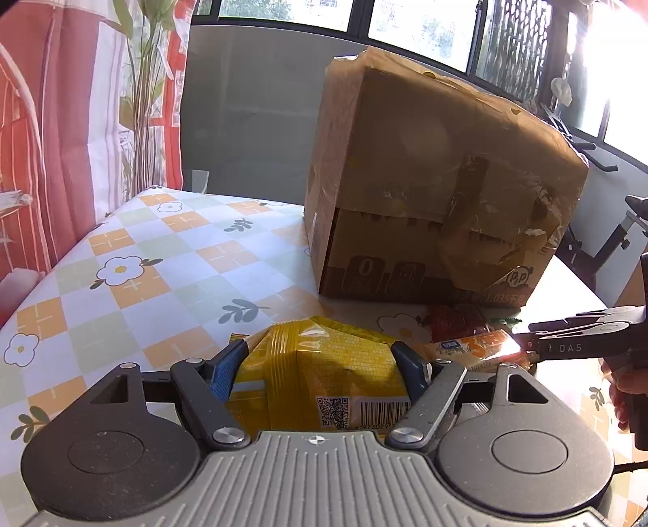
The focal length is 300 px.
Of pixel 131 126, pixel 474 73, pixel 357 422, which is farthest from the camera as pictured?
pixel 474 73

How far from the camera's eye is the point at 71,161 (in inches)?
11.27

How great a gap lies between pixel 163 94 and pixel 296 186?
3.359 feet

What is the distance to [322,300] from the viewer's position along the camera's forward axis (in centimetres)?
29.7

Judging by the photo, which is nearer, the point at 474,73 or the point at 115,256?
the point at 115,256

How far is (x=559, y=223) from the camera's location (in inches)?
10.65

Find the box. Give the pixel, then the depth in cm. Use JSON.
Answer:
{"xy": [438, 181], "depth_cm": 23.4}

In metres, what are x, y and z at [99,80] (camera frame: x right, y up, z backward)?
(-0.314, 0.281, -0.283)

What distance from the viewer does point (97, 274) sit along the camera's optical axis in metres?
0.261

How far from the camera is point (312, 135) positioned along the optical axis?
4.474 ft

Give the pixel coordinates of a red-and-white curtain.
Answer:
[53, 121]

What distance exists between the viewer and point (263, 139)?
1.329m

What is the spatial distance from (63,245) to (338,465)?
442 millimetres

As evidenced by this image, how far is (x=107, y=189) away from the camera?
1.319 feet

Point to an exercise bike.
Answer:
[601,254]

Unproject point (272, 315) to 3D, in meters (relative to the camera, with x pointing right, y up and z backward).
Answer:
(-0.040, -0.037, -0.266)

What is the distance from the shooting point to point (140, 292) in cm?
25.5

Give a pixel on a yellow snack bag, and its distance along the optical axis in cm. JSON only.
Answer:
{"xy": [324, 376], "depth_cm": 11.7}

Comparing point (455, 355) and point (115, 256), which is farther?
point (115, 256)

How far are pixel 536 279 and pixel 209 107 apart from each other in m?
1.397

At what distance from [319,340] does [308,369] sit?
0.017 meters

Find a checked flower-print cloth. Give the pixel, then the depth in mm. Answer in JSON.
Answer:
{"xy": [133, 259], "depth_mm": 295}
